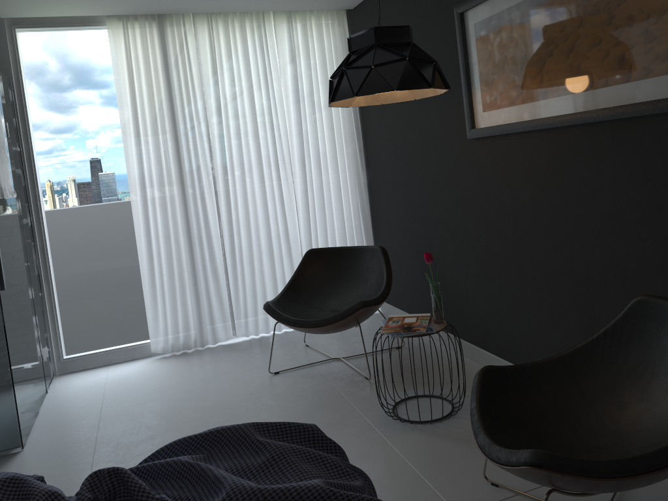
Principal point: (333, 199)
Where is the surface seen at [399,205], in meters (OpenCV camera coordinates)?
(0.48, 0.05, 4.23)

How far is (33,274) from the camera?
3.84 m

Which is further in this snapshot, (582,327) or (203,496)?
(582,327)

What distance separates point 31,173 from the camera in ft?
13.2

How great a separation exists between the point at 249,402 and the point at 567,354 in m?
1.82

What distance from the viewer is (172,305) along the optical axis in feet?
14.0

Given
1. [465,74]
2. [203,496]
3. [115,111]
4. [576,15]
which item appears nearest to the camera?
[203,496]

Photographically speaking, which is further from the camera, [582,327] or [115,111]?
[115,111]

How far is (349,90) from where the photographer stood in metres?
2.60

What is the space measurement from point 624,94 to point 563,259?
0.81 meters

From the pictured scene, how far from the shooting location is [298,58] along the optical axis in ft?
14.9

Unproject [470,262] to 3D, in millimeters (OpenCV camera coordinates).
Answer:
(802, 374, 3399)

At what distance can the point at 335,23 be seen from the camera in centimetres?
459

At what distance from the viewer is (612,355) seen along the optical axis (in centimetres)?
211

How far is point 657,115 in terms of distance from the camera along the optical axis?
6.78ft

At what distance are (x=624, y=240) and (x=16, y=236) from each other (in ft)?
10.8

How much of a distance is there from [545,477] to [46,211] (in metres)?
3.72

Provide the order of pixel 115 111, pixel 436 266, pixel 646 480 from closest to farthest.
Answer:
pixel 646 480 < pixel 436 266 < pixel 115 111

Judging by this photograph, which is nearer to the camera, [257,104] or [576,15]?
[576,15]

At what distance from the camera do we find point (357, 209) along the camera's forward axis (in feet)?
15.4

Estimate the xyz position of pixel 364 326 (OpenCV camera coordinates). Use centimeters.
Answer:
(24, 99, 446)

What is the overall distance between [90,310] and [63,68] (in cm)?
176

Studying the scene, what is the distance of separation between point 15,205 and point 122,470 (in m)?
2.76
